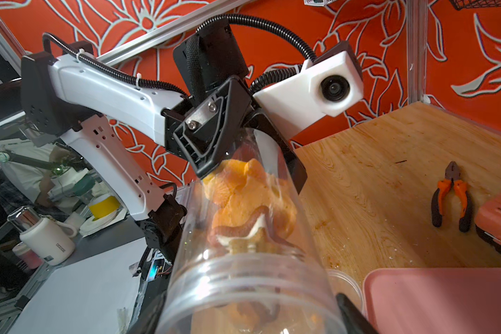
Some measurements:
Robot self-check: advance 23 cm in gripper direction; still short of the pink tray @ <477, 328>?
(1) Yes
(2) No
2
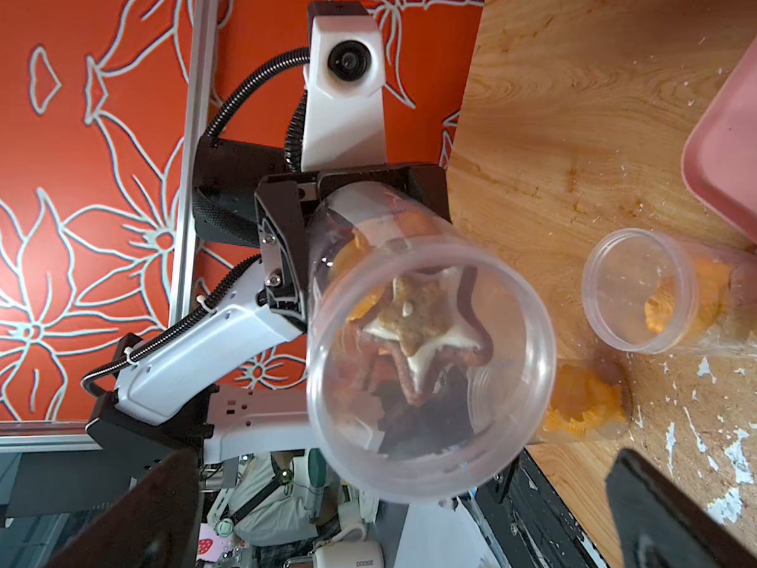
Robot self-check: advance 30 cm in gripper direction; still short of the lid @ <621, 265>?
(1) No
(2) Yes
1
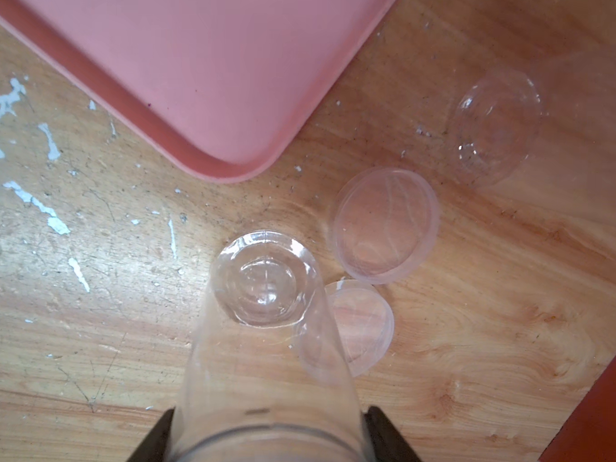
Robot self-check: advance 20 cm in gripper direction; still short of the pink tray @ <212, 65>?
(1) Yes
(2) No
2
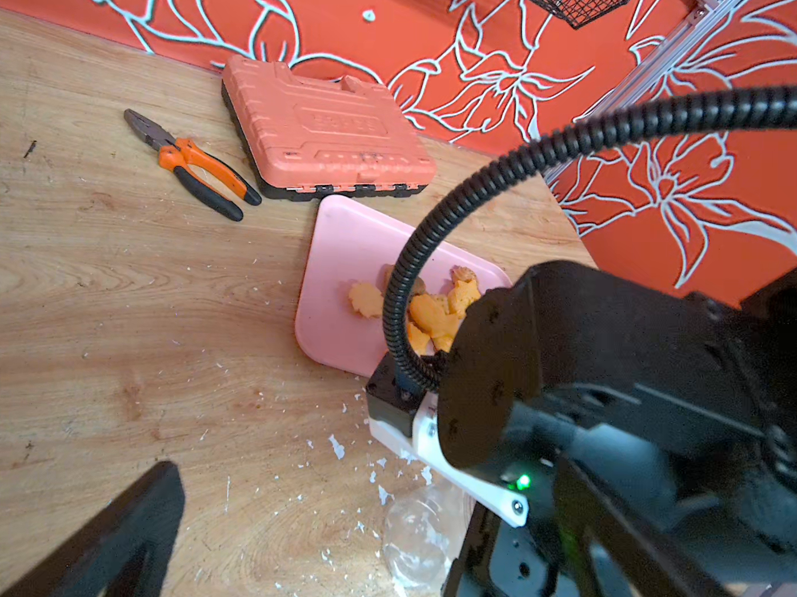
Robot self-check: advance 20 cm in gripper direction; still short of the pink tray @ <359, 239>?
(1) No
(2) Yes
2
